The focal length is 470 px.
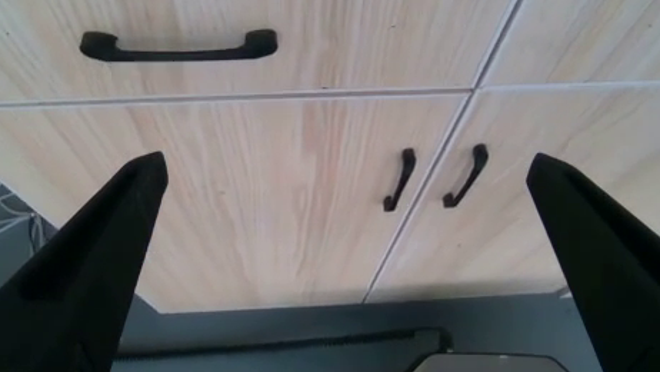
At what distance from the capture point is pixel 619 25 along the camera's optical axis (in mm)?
341

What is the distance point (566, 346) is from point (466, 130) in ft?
2.833

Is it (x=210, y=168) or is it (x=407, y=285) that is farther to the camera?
(x=407, y=285)

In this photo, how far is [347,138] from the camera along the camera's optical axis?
0.442m

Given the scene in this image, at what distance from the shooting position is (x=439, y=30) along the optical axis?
1.082 feet

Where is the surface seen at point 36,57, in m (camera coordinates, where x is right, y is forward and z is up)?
(-0.203, 0.320, 0.088)

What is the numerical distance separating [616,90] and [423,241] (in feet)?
1.151

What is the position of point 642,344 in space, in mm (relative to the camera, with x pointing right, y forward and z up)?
(58, 89, -29)

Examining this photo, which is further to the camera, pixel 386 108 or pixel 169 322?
pixel 169 322

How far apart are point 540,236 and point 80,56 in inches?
26.54

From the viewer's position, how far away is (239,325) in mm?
1025

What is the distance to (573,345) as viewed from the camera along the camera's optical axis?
1.085m

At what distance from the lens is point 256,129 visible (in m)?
0.416

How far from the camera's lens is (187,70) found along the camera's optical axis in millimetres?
345

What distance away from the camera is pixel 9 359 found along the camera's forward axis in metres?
0.070

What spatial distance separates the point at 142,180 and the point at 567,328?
3.921 ft

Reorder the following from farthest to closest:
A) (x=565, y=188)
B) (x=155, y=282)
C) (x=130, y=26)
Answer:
(x=155, y=282) → (x=130, y=26) → (x=565, y=188)

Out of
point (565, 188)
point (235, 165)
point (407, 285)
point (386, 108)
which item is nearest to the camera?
point (565, 188)

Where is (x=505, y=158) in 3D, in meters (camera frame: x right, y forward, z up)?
(0.185, 0.501, 0.029)

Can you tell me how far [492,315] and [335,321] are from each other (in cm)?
36.3

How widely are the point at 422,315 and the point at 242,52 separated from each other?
0.893 metres

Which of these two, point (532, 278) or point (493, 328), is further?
point (493, 328)

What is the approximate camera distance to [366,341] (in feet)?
3.406
